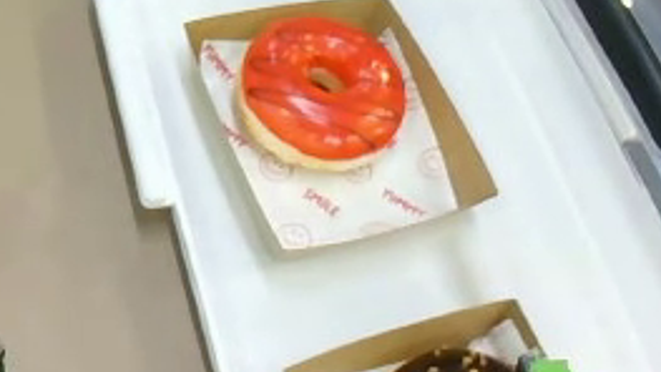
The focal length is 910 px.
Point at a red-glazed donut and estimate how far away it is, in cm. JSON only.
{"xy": [322, 96], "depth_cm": 46.9}
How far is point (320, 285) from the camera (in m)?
0.44
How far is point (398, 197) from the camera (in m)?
0.48
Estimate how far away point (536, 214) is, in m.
0.49
